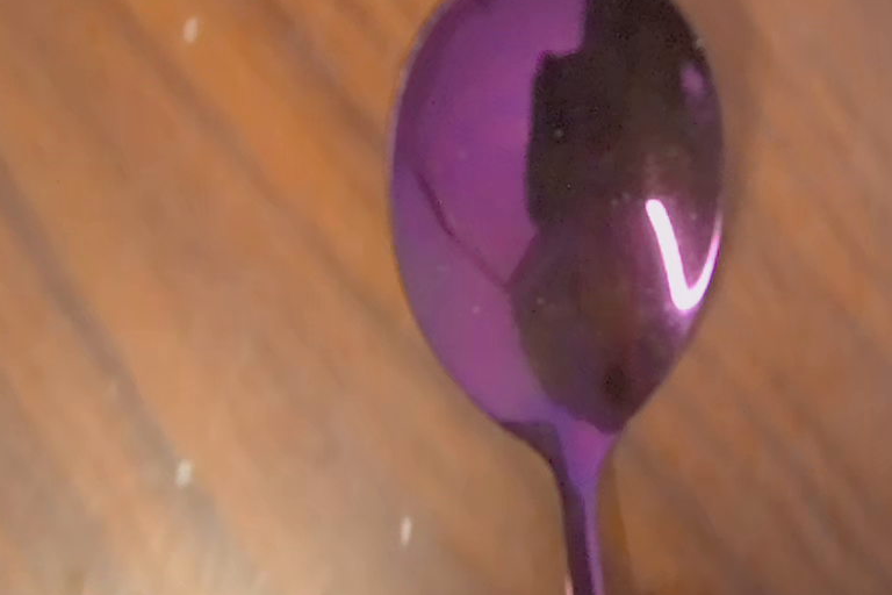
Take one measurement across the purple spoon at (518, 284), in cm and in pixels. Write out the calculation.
Physical size ≈ 3.8 cm
Opposite edges: (404, 283), (708, 288)
Size in the image = sqrt((708 - 404)^2 + (288 - 283)^2) = 304 px
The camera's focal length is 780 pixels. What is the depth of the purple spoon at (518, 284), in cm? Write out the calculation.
Distance = focal length * physical size / size in the image = 780 * 3.8 / 304 = 9.8 cm
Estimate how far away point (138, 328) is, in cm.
10.3
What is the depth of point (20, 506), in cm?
10.3
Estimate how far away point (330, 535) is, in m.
0.102
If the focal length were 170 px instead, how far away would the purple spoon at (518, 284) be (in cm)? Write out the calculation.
Distance = focal length * physical size / size in the image = 170 * 3.8 / 304 = 2.1 cm
